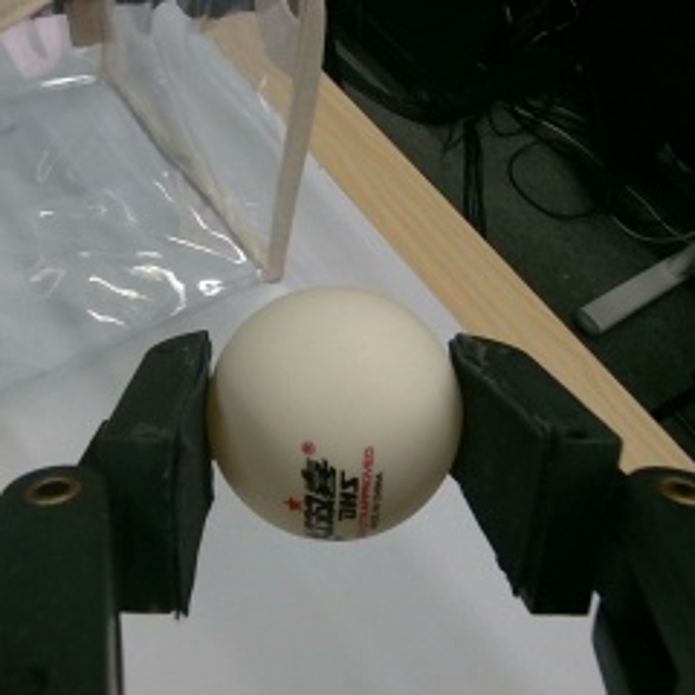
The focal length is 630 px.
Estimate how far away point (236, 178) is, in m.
0.41
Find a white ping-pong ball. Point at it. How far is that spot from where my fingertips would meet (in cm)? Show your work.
Where the fingertips would meet: at (329, 383), depth: about 11.2 cm
White ping-pong ball: at (334, 389), depth: about 8.2 cm
Ahead = object depth - fingertip depth = 8.2 - 11.2 = -3.0 cm
Right of the fingertips: about -0.2 cm
Down from the fingertips: about -0.1 cm
Straight-line distance = sqrt(ahead^2 + right^2 + down^2) = sqrt((-3.0)^2 + (-0.2)^2 + (-0.1)^2) = 3.0 cm
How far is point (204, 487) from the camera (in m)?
0.09
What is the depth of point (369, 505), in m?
0.08
